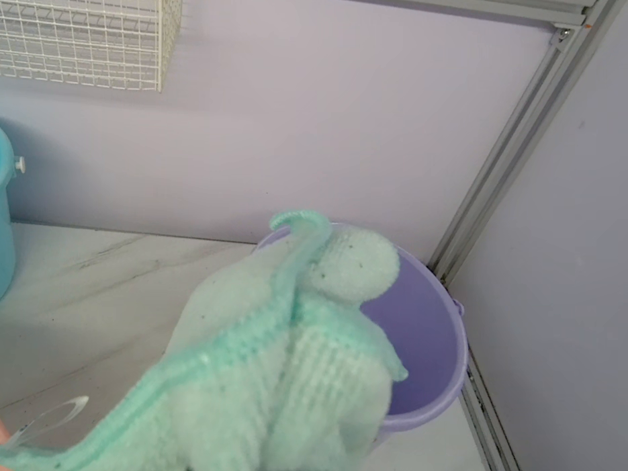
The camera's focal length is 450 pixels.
[request] How far away does point column 624, row 162 sit from the point where this was shot?
1. 0.168 m
2. 0.095 m
3. 0.534 m
4. 0.300 m
[reply] 3
[request] How far is point column 95, row 199 from me, looking through this camera?
1. 0.640 m
2. 1.394 m
3. 3.039 m
4. 0.294 m
[reply] 1
[request] How far away from the viewer does point column 328, row 56 sit?
1. 0.556 m
2. 1.167 m
3. 0.265 m
4. 2.450 m
[reply] 1
